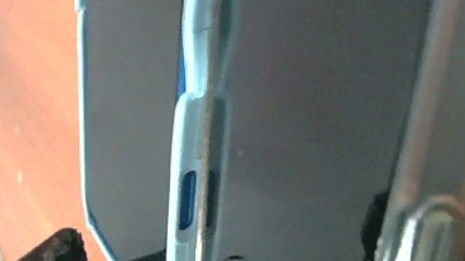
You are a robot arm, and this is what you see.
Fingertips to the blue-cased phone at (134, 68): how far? It's 6.7 centimetres.
